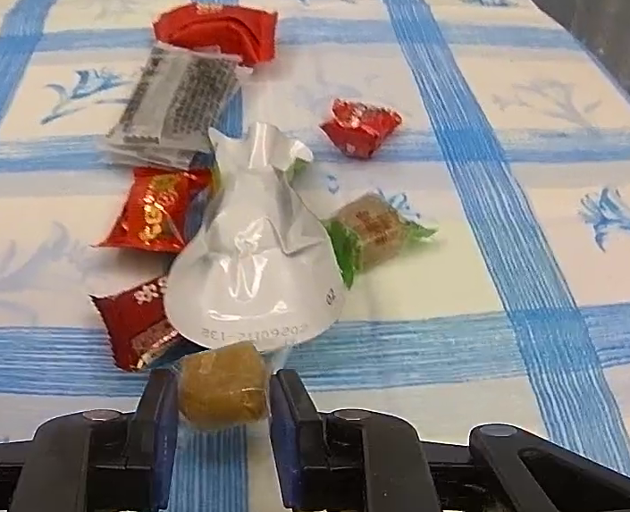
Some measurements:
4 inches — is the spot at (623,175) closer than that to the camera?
no
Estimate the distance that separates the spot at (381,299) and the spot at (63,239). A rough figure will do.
I get 5 inches.
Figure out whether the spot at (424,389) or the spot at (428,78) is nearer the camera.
The closer one is the spot at (424,389).
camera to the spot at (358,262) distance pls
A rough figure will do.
It's roughly 9 inches from the lens.
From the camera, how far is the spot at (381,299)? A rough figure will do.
Roughly 9 inches from the viewpoint.
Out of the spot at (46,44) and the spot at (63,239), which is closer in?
the spot at (63,239)
